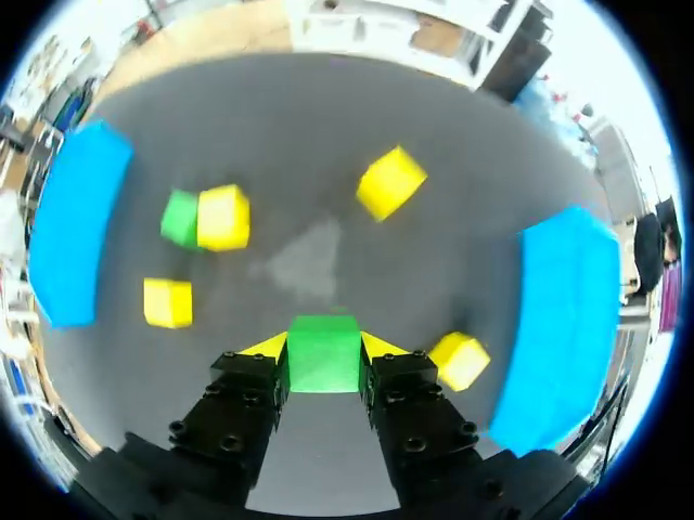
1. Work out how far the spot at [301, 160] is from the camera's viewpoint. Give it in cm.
17.8 cm.
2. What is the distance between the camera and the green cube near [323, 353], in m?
0.099 m.
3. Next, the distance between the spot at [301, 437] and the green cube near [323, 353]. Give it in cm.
12.0 cm.
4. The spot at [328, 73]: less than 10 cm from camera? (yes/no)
No.
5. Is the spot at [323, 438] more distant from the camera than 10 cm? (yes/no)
Yes.
